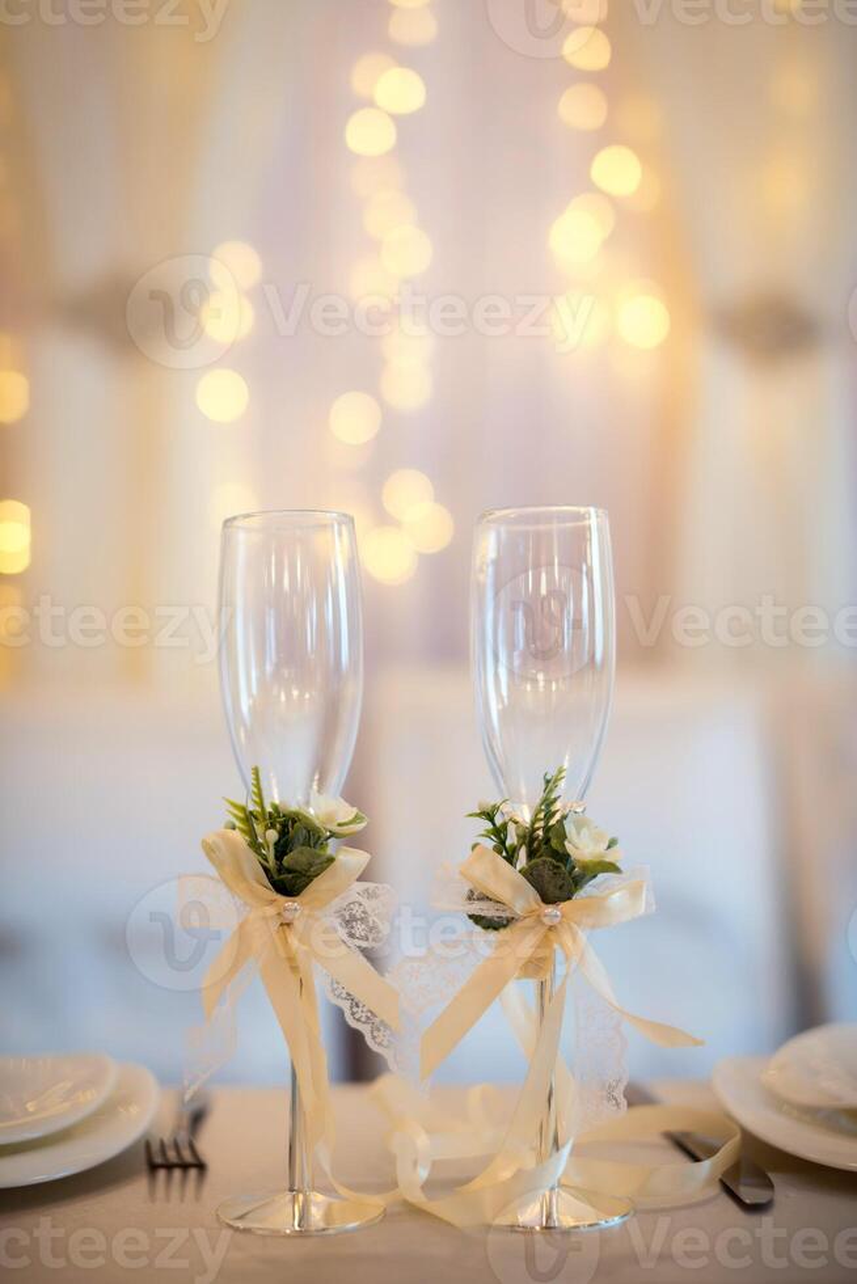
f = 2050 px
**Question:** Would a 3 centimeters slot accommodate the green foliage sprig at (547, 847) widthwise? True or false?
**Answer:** false

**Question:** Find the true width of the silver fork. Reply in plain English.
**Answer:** The silver fork is approximately 2.4 centimeters in width.

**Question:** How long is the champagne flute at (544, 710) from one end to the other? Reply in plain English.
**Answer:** Judging from the image, the champagne flute at (544, 710) is about 23.8 centimeters long.

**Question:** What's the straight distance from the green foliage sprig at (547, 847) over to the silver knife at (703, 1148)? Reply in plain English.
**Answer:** The distance of the green foliage sprig at (547, 847) from the silver knife at (703, 1148) is about 13.6 centimeters.

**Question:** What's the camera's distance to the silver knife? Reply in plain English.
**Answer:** The silver knife sits 73.2 centimeters from the camera.

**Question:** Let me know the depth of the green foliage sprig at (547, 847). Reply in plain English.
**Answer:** The distance from the camera to the green foliage sprig at (547, 847) comes out to 68.3 centimeters.

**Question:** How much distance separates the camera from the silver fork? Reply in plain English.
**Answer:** By my estimate, the silver fork is 74.6 centimeters from the camera.

